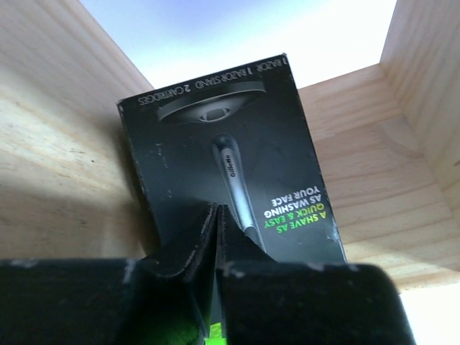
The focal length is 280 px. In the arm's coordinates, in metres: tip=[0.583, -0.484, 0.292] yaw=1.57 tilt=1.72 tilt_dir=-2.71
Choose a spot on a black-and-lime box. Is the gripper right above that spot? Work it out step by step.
Black-and-lime box: at (223, 138)
Where the gripper would land: (163, 224)
Gap right in the image ≈ -0.029 m, ignoring height (the point only appears right of the landing spot because of the viewpoint)
Gap up in the image ≈ 0.022 m
Image right, in the arm's axes = (cos(yaw), sin(yaw)) = (cos(1.57), sin(1.57)) = (0.001, 1.000)
Image up, in the arm's axes = (-sin(yaw), cos(yaw)) = (-1.000, 0.001)
Move = gap right × image right + gap up × image up = -0.029 × (0.001, 1.000) + 0.022 × (-1.000, 0.001) = (-0.022, -0.029) m
Target = tip + move = (0.583, -0.484) + (-0.022, -0.029) = (0.561, -0.513) m
Distance to move = √((-0.022)² + (-0.029)²) = 0.036 m
Lined up (within 0.02 m)? 0.036 ≥ 0.02, so no
